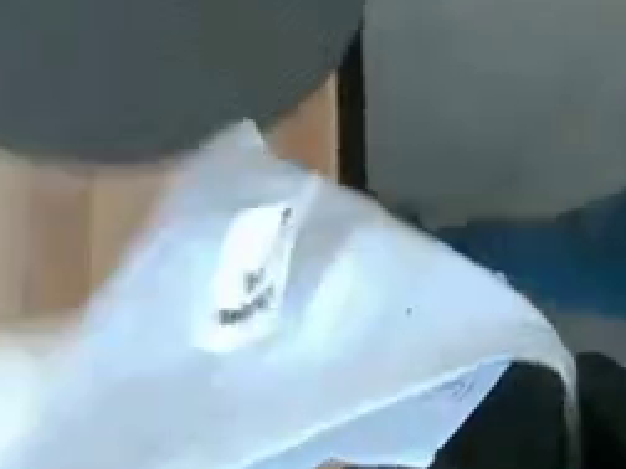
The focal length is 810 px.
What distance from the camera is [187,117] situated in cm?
47.6

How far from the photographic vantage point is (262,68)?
50.5cm

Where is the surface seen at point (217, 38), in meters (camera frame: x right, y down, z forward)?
(-0.054, -0.115, 0.495)

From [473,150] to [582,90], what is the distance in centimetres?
41.6

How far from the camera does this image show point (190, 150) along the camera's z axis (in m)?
0.473

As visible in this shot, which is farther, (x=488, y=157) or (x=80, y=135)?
(x=488, y=157)

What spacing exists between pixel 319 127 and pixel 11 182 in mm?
178

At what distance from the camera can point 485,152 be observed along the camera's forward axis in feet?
5.584

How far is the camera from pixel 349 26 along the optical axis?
543 mm

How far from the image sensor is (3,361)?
40.2cm

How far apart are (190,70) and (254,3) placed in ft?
0.215

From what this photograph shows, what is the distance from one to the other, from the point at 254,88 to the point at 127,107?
7.7 centimetres

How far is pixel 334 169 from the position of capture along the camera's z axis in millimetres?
513

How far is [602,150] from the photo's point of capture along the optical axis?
74.15 inches

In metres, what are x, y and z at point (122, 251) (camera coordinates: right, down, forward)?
(-0.095, 0.009, 0.443)

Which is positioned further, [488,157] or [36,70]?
[488,157]

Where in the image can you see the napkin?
(353, 328)
